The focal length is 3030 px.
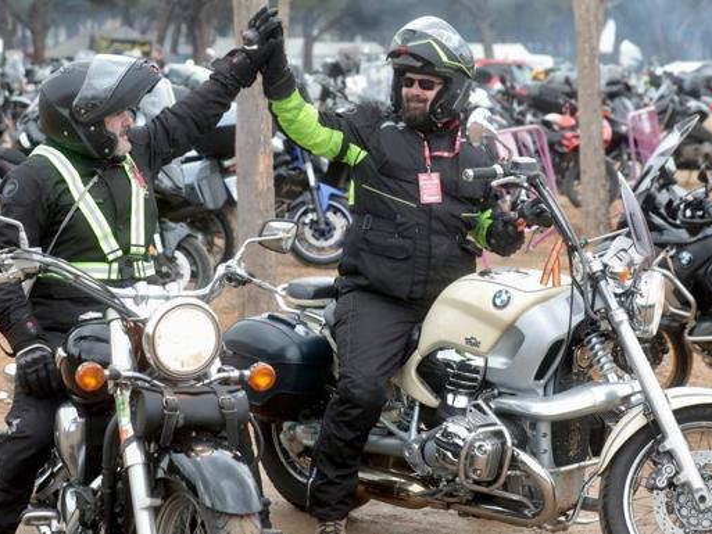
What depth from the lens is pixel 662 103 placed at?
4106 centimetres

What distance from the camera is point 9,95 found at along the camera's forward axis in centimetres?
5057

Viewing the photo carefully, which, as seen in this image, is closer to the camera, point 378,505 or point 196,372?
point 196,372

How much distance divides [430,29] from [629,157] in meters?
23.5

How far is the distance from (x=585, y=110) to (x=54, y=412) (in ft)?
53.9

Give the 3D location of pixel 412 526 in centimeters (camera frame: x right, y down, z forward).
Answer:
(23, 107, 1251)

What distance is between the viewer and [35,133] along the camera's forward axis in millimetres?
22565

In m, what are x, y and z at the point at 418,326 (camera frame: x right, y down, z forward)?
(0.23, 0.22, 11.25)

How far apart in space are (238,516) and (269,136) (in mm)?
10007

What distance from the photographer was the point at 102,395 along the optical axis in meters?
9.09

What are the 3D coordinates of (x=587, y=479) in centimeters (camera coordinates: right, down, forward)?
(80, 73, 1040)

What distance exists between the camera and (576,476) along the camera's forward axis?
10484 mm

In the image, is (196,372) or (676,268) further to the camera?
(676,268)

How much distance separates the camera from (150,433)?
812cm

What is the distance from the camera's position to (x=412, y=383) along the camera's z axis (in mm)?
10992

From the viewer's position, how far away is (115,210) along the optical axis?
31.8 feet

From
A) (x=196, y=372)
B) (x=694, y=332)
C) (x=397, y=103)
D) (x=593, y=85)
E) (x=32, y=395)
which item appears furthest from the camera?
(x=593, y=85)

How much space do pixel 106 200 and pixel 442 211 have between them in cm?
192

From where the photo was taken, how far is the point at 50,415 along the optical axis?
9.61m

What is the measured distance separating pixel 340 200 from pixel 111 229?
47.5 ft

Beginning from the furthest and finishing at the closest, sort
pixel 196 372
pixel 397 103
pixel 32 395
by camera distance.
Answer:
pixel 397 103 → pixel 32 395 → pixel 196 372

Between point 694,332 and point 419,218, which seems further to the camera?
point 694,332

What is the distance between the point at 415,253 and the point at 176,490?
10.3 feet
